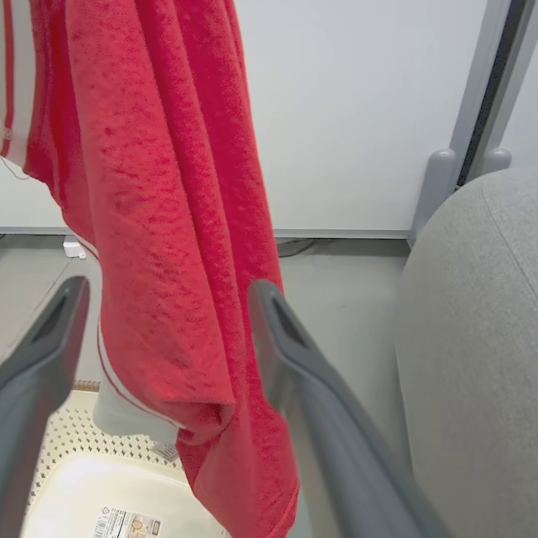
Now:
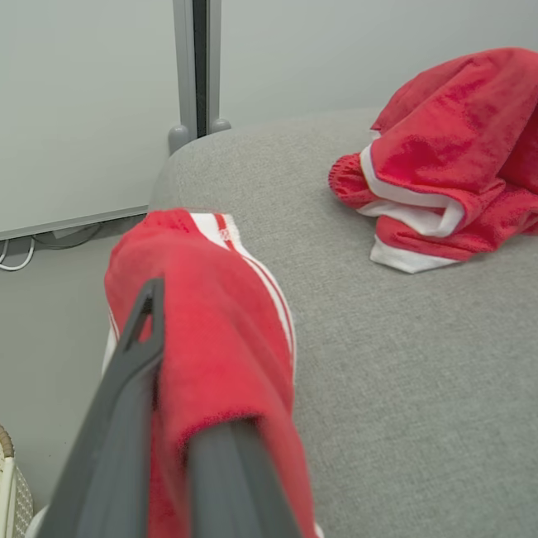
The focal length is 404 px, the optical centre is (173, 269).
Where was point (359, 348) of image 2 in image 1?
out of view
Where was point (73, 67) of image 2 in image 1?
[347, 74]
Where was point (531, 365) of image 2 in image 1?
out of view
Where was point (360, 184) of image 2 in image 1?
out of view
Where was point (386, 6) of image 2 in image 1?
out of view
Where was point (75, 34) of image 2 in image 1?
[361, 40]
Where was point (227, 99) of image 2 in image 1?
[515, 127]
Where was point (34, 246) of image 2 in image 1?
hidden
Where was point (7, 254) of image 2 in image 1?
hidden
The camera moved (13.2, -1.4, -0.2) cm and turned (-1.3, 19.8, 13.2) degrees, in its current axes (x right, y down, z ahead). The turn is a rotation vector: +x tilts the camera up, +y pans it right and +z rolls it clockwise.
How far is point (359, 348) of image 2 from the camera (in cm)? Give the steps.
In image 1: out of view, so can't triangulate
Estimated depth ≈ 23.6 cm
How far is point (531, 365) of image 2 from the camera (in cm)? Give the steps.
In image 1: out of view, so can't triangulate
Estimated depth ≈ 21.3 cm
